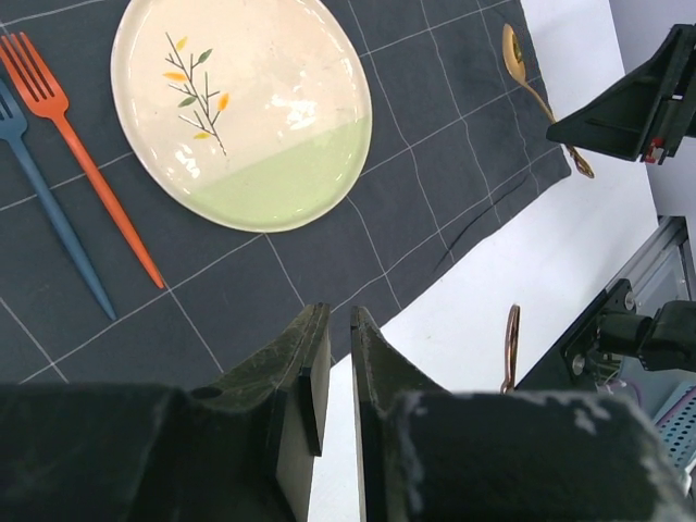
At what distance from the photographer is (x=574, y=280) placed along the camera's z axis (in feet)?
1.98

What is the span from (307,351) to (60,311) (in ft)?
0.84

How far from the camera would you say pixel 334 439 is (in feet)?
1.32

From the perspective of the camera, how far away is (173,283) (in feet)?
1.04

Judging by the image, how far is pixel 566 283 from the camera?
593 millimetres

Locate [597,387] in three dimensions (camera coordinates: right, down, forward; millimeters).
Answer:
(376, 188, 647)

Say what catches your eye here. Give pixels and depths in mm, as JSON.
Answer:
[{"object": "spoon", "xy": [533, 88], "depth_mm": 533}, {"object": "plate", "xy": [245, 109], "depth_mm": 336}, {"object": "knife", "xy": [510, 348], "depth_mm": 532}]

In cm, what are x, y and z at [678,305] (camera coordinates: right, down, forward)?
(42.5, 5.2, 55.0)

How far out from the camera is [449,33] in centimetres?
45.3

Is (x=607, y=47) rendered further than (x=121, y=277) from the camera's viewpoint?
Yes

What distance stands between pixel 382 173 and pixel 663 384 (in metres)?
0.69

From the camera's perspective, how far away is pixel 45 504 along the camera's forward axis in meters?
0.03

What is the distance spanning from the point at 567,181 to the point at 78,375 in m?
0.60

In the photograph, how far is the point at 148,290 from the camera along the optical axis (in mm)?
309

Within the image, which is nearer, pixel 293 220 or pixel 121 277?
pixel 121 277

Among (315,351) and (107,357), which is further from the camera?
(107,357)

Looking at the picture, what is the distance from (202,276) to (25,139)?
0.14 meters

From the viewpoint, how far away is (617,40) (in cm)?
64.4
